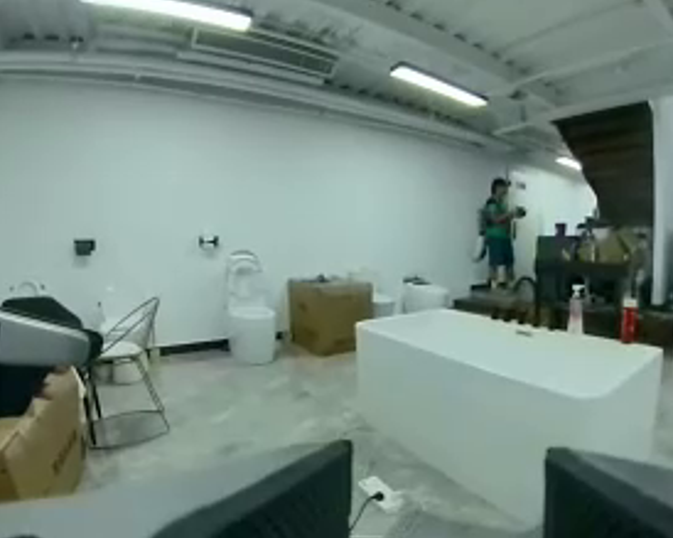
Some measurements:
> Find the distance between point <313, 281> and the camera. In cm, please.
Close to 385.3 cm.
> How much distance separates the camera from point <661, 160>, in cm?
277.8 cm or so.
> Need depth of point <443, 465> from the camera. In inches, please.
Looks like 58.4 in.
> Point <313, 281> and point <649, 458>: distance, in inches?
Approximately 126.7 in.
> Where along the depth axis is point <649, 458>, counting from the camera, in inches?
It's 47.5 in away.
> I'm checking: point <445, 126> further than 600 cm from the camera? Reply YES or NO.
NO
